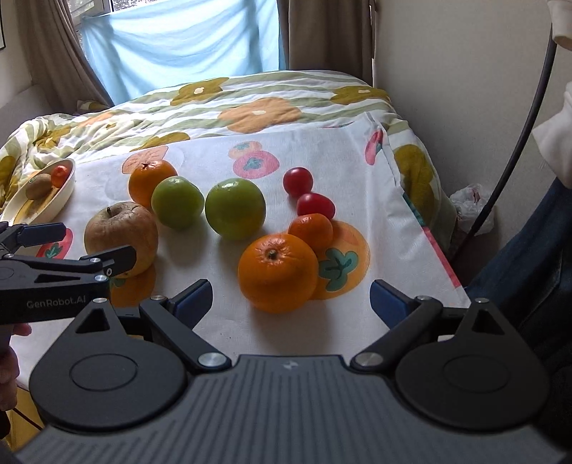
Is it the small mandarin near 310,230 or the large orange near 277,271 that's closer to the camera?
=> The closer one is the large orange.
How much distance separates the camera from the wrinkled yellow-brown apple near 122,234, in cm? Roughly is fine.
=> The wrinkled yellow-brown apple near 122,234 sits about 18 cm away.
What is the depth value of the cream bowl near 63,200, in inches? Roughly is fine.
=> 11 in or so.
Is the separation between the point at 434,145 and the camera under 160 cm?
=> yep
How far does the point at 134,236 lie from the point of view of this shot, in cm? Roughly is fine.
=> Close to 19 cm.
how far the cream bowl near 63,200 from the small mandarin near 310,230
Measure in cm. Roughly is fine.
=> Roughly 36 cm.
